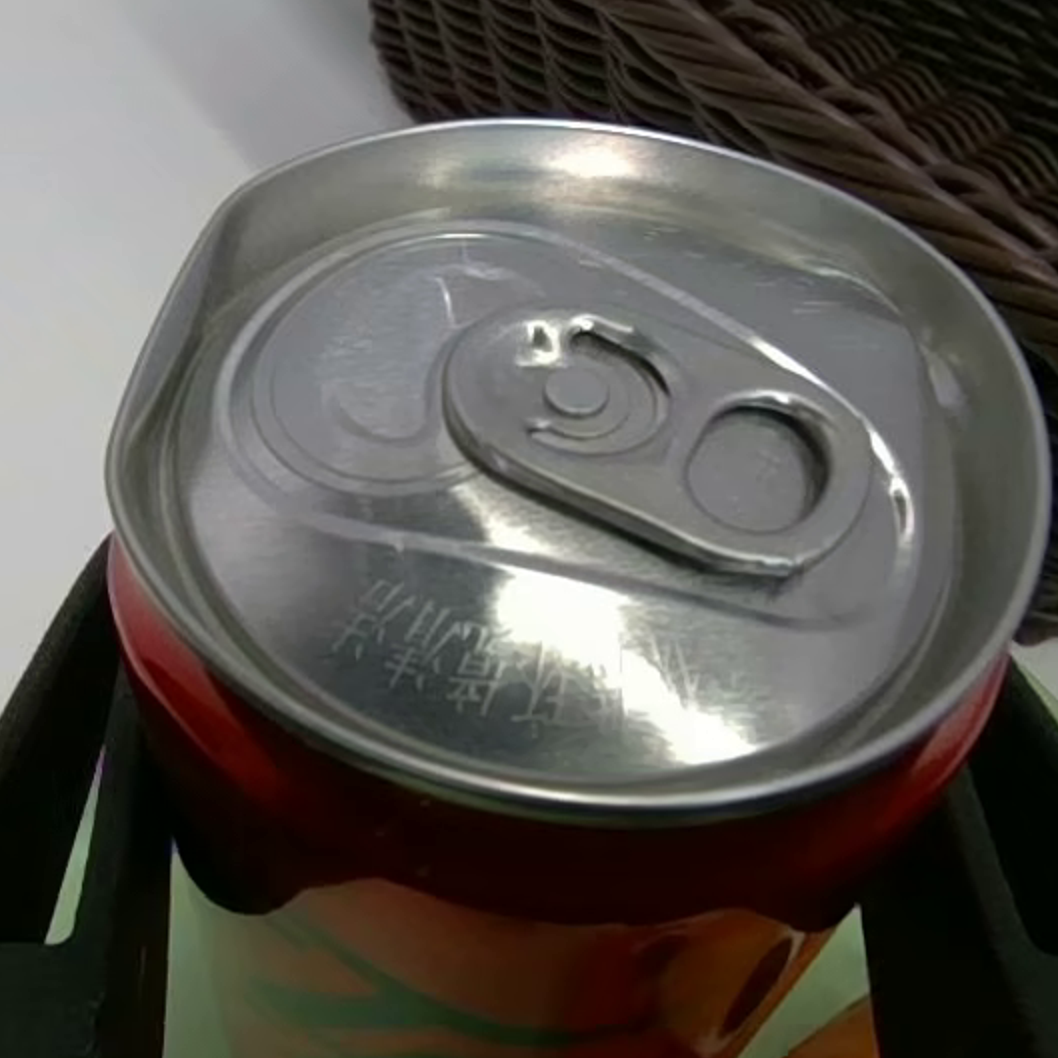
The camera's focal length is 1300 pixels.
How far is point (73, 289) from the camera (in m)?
0.303
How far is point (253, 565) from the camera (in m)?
0.088
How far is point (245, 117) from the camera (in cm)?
34.7
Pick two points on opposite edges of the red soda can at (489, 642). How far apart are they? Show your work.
True span: about 6.5 cm
Edges: (134, 372), (843, 913)
Apparent span = sqrt((843 - 134)^2 + (913 - 372)^2) = 892 px
